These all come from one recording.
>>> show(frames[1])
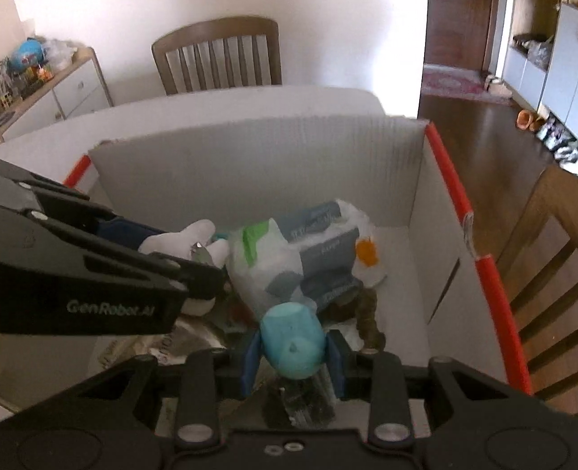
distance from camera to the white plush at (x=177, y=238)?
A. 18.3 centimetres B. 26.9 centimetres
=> A.
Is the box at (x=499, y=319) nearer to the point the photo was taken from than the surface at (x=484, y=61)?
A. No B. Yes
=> B.
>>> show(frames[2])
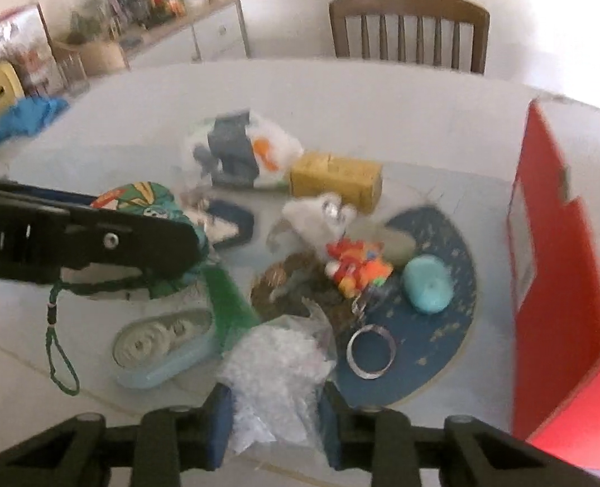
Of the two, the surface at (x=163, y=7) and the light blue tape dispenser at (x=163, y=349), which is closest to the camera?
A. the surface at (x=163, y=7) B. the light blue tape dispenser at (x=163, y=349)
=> B.
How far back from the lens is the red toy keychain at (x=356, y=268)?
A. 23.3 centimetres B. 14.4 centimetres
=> A.
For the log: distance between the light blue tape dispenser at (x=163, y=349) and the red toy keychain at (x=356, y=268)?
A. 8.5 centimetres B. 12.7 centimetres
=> B.
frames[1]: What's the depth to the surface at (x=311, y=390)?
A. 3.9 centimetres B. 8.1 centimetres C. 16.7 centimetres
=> C.
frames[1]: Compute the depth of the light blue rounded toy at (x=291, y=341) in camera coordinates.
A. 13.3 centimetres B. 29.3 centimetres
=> A.
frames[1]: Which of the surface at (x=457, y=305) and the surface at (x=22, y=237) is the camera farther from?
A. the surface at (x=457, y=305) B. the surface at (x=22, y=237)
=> A.
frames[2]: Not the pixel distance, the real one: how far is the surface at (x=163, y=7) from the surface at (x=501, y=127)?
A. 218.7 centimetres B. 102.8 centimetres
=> B.
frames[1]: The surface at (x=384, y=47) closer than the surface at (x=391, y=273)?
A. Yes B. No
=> B.
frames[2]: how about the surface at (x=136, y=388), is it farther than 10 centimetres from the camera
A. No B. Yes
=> B.
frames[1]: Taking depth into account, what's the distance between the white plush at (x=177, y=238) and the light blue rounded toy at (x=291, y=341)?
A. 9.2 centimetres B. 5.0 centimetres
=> A.
